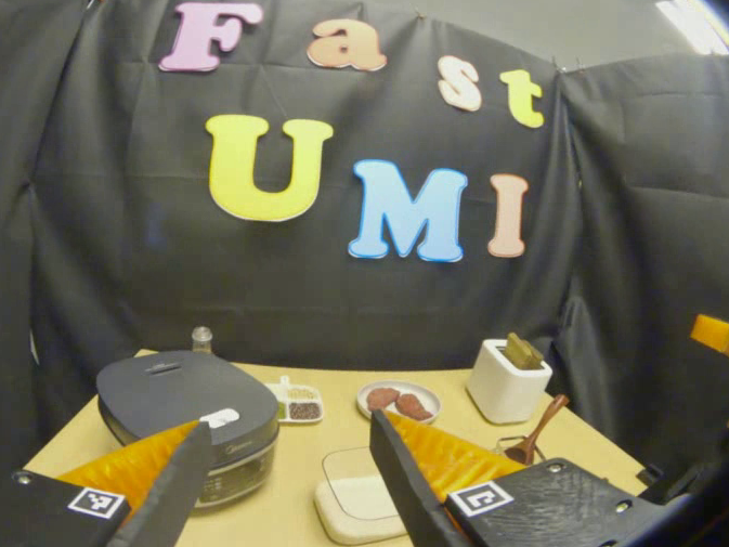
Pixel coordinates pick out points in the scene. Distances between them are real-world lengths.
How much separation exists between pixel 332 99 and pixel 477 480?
101.0 cm

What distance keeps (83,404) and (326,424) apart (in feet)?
2.815

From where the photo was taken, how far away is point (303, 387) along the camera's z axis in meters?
0.833

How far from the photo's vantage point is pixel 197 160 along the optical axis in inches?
32.61

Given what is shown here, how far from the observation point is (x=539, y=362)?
731 mm

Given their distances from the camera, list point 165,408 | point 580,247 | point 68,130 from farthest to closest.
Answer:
point 580,247, point 68,130, point 165,408

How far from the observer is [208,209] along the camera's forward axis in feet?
2.795

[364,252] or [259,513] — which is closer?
[259,513]

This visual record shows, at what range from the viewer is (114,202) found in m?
0.768

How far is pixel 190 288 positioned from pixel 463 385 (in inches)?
33.87

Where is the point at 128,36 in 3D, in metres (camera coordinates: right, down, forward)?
(-0.705, -0.881, 0.657)

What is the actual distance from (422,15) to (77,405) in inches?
77.89

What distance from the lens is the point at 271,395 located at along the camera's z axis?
17.92 inches

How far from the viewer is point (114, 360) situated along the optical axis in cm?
82.8

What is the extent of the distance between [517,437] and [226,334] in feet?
2.740

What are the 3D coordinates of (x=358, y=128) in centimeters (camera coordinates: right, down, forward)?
(-0.3, -47.2, 91.9)

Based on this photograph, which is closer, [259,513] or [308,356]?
[259,513]

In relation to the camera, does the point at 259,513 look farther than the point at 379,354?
No

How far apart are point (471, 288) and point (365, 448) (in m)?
0.668

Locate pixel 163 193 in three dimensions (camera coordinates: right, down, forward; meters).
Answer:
(-0.552, -0.254, 0.816)

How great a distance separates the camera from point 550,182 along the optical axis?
1.091m

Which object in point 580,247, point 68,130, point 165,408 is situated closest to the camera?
point 165,408

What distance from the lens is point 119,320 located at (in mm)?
847
